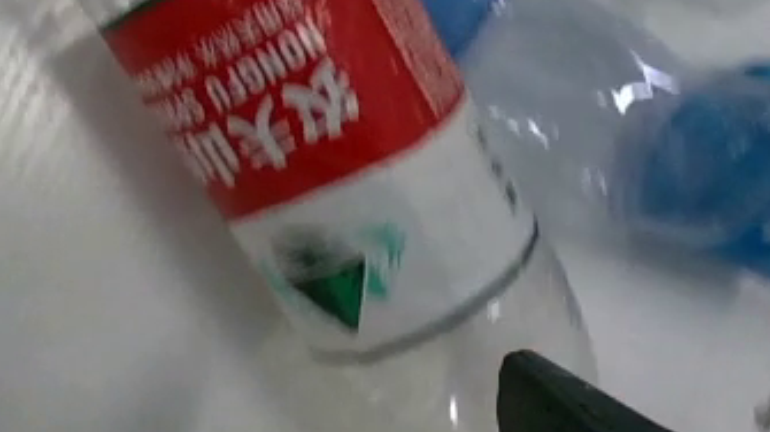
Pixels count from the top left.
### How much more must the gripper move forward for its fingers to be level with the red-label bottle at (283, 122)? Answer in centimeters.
5.1

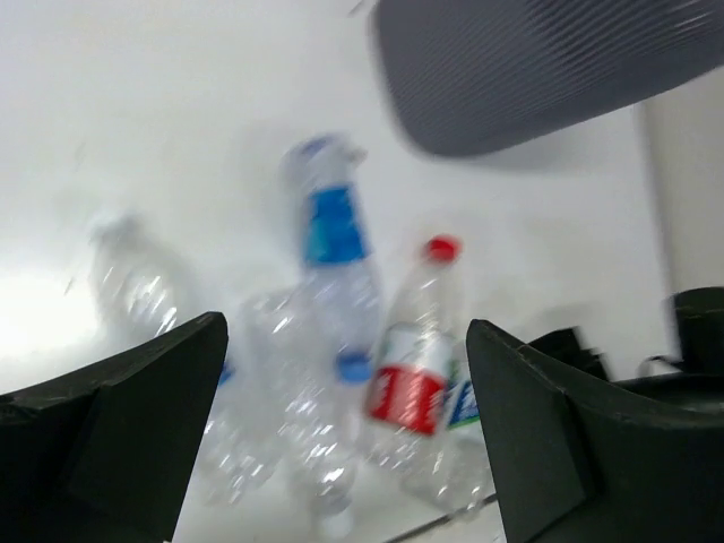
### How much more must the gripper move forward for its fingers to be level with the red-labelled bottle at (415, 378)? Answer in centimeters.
9.7

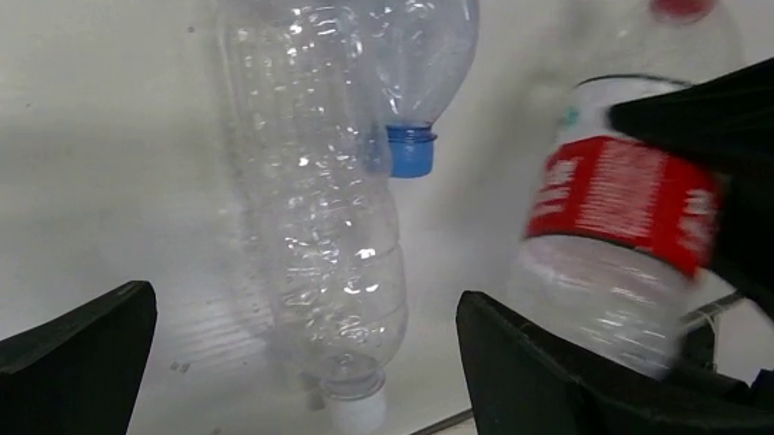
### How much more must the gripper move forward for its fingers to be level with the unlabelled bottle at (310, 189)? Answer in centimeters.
10.0

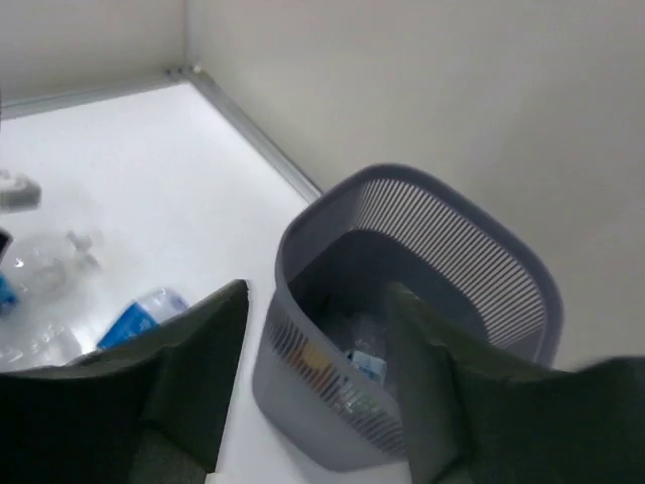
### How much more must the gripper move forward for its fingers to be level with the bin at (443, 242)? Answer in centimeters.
21.7

